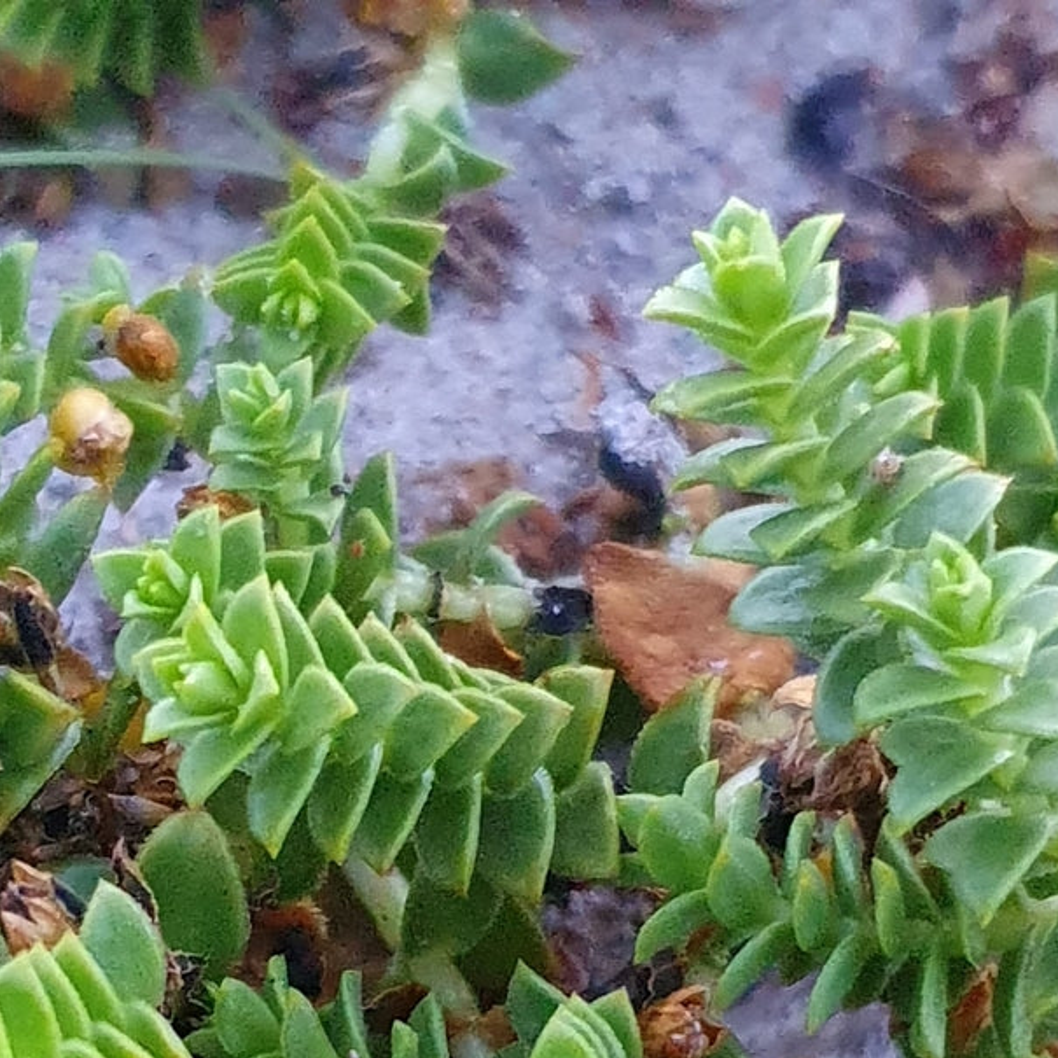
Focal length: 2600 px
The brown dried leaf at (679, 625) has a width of 0.012 metres.
